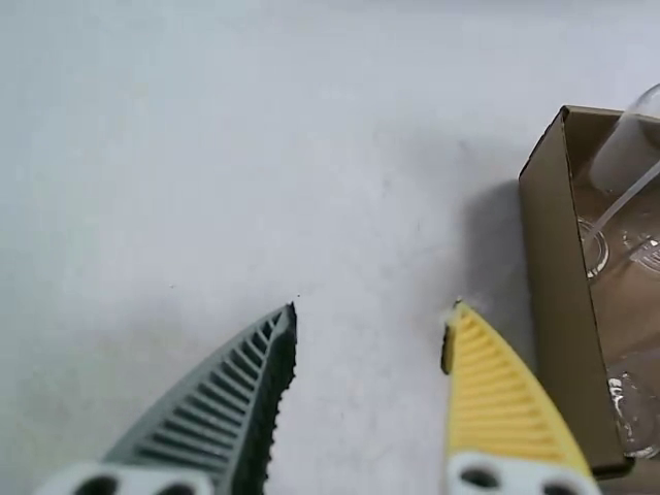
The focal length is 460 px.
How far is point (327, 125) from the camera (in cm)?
28.8
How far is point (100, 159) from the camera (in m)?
0.260
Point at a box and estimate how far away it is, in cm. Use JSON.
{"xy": [571, 373], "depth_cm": 18.2}
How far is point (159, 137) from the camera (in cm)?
27.1
